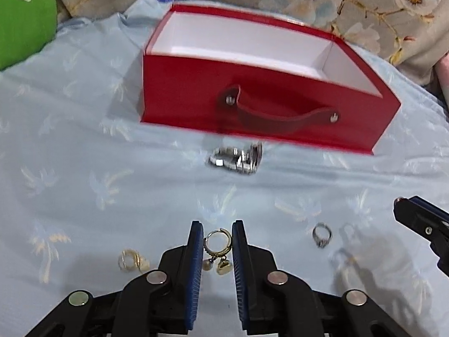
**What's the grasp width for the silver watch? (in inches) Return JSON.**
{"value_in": 1.0}

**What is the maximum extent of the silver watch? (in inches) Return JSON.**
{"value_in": 2.2}

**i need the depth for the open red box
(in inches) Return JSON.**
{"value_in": 10.4}

